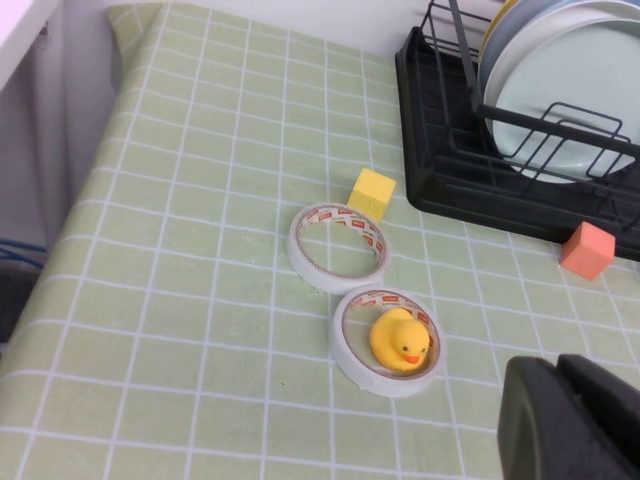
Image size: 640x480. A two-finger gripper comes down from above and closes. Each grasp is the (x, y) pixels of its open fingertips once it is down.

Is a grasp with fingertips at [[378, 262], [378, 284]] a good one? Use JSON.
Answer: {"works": false, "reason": "too_narrow"}

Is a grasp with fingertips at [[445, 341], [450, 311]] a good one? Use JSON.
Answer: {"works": false, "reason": "finger_hits_object"}

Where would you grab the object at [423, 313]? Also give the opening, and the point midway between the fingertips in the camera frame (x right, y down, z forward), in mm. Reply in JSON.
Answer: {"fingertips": [[365, 268], [391, 278]], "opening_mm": 26, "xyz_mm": [56, 22, 541]}

